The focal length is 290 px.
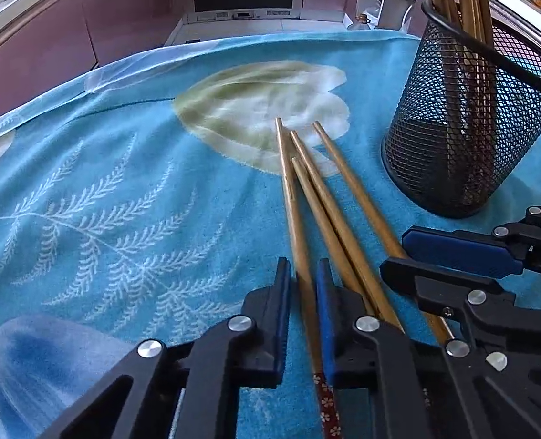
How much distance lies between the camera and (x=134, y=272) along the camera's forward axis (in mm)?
126

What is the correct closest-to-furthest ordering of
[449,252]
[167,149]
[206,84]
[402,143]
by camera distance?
[449,252]
[402,143]
[167,149]
[206,84]

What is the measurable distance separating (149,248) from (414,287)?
0.393ft

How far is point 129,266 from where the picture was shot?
127 millimetres

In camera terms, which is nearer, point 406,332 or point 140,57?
point 406,332

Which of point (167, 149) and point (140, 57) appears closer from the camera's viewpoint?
point (167, 149)

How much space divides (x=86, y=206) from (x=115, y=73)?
5.05 inches

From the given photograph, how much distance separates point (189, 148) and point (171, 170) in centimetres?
1.8

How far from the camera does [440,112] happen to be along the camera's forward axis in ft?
0.357

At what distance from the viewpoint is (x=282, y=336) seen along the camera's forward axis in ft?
0.263

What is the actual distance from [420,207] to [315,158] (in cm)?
6.5

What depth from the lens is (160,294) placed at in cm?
12.1

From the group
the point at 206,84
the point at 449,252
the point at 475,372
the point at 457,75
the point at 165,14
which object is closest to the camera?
the point at 475,372

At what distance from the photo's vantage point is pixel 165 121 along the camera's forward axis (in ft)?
0.576

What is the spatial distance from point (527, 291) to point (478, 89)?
117 mm

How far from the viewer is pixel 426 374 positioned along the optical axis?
6.2 cm

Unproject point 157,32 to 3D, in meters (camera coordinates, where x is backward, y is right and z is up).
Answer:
(-1.321, -0.671, 1.022)

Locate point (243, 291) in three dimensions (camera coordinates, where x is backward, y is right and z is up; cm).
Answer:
(-12.3, -1.2, -3.1)

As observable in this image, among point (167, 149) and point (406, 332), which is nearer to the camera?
point (406, 332)

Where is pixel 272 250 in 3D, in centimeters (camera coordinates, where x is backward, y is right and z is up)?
(-13.4, 0.1, -1.4)

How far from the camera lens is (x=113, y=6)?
778 mm

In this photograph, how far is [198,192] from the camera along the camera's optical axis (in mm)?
149

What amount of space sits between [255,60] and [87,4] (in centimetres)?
89.3
